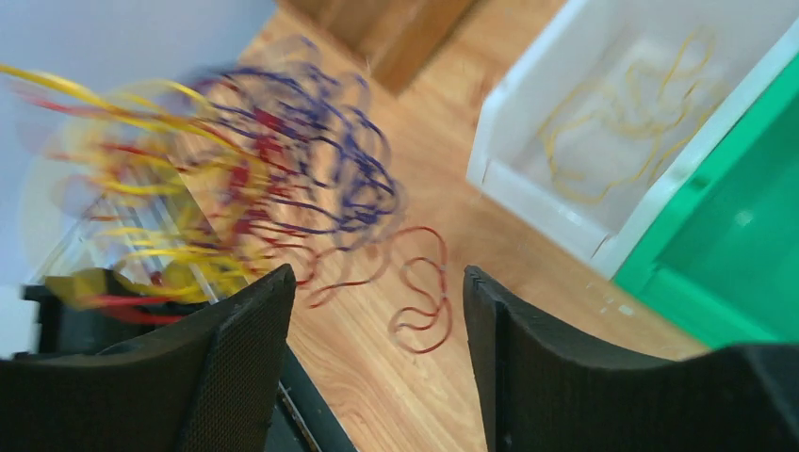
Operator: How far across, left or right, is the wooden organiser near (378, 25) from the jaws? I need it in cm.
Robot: 1.4cm left
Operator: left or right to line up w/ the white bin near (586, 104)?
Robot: Right
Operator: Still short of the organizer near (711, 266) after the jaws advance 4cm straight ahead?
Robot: Yep
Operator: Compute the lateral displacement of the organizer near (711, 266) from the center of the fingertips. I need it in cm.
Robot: 20.0cm right
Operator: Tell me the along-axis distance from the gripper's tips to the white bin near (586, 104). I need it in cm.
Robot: 18.9cm
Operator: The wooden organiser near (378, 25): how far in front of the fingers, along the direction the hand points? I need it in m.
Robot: 0.349m
